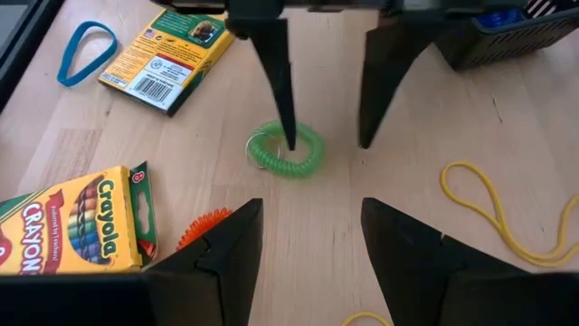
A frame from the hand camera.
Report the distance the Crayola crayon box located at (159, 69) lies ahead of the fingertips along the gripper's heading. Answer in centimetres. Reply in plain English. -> Depth-wise, along the approach, the Crayola crayon box located at (159, 69) lies in front of the fingers by 15.1 cm.
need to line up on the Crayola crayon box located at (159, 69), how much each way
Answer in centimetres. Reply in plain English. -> The alignment correction needed for the Crayola crayon box located at (159, 69) in the gripper's own frame is 11.4 cm left and 4.2 cm up.
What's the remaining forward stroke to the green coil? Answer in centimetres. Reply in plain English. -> The fingertips would draw level with the green coil after a forward move of 8.8 cm.
